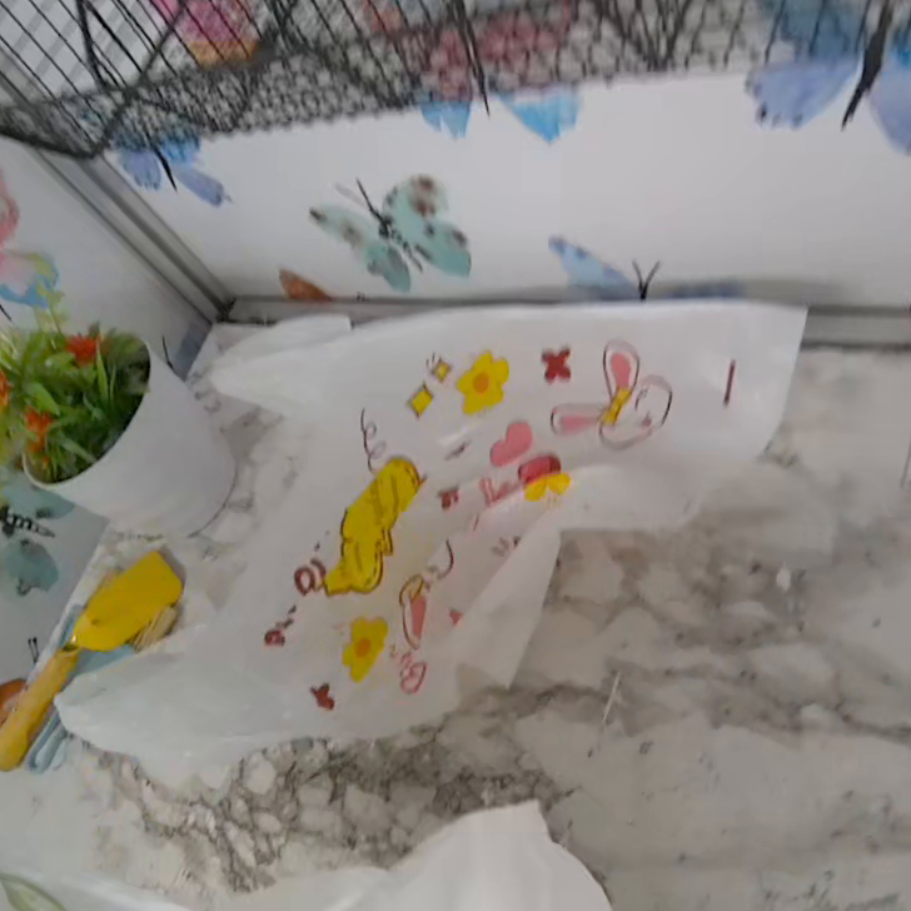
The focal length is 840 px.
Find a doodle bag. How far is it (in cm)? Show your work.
Position in the image: (502, 428)
Endpoints: (422, 316), (442, 715)
Span in pixels = sqrt((442 - 422)^2 + (715 - 316)^2) = 400 px
Actual span ≈ 26.7 cm
Depth = focal length * actual span / span in pixels = 840 * 26.7 / 400 = 56.1 cm
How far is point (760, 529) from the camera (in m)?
0.481
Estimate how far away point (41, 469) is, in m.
0.626
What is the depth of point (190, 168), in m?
0.694
